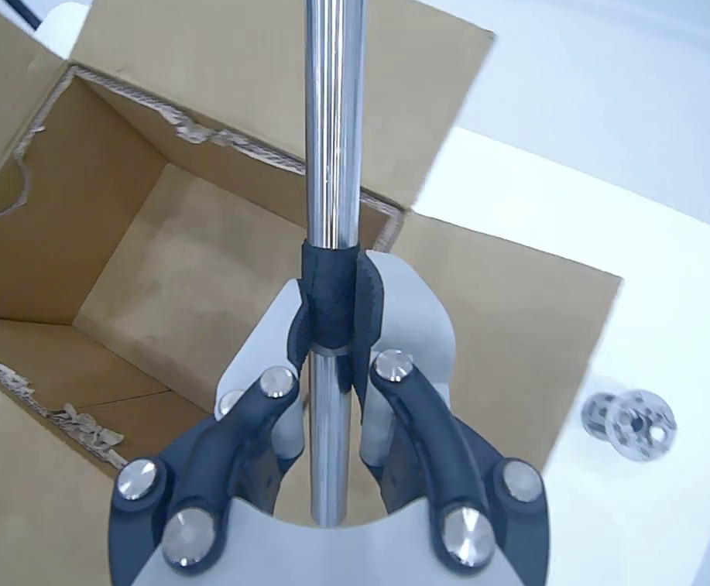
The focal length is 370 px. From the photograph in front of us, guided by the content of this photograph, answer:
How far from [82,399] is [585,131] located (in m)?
1.261

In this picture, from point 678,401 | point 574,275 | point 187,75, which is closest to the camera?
point 574,275

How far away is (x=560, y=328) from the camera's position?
20.2cm

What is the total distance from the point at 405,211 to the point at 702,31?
5.101 ft

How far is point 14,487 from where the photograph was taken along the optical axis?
0.703 ft

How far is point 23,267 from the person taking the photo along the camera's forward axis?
32.3 centimetres

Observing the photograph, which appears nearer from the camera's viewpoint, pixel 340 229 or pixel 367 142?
pixel 340 229

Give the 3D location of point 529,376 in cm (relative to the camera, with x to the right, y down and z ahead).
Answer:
(9.1, 4.7, 20.2)

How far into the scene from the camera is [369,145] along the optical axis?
0.235 metres

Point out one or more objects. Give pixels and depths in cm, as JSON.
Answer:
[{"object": "smooth metal rod", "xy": [335, 89], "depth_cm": 9.8}]

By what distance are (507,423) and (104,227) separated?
1.369ft

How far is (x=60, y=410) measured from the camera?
24.3 centimetres

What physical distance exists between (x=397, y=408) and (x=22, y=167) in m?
0.372

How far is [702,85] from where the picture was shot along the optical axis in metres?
1.034

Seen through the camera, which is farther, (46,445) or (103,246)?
(103,246)

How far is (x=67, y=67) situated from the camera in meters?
0.284

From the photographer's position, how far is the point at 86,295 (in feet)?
1.328

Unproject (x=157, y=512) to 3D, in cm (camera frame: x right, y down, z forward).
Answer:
(-3.6, 4.0, 6.8)
